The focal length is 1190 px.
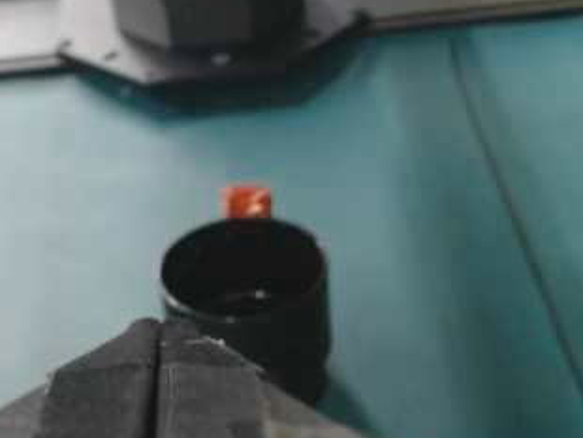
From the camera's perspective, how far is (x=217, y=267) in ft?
1.769

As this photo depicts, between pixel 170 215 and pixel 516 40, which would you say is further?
pixel 516 40

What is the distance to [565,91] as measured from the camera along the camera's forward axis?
0.751 m

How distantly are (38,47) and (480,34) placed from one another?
31.4 cm

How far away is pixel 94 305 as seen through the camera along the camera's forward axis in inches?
23.41

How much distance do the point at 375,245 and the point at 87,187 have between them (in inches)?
7.11

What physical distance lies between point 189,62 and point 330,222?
196 mm

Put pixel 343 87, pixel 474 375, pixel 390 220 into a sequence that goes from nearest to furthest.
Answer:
pixel 474 375, pixel 390 220, pixel 343 87

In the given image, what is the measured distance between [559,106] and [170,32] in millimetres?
256

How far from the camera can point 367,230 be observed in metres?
0.635

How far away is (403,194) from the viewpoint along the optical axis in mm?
662

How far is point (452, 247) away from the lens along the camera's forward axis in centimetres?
61.7

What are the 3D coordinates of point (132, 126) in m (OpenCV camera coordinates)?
(-0.100, -0.058, 0.752)

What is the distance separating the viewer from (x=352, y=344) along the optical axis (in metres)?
0.554

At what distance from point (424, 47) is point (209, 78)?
149mm

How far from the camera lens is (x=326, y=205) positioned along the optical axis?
0.659 m

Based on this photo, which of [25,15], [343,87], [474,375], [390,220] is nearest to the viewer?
[474,375]

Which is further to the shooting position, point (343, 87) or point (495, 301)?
point (343, 87)

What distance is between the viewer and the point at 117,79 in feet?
2.638

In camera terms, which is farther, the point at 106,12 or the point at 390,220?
the point at 106,12

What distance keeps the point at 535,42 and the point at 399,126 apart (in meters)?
0.143

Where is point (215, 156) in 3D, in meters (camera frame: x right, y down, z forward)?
(-0.046, -0.037, 0.714)

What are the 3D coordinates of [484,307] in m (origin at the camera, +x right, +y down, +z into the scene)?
(0.092, 0.043, 0.572)
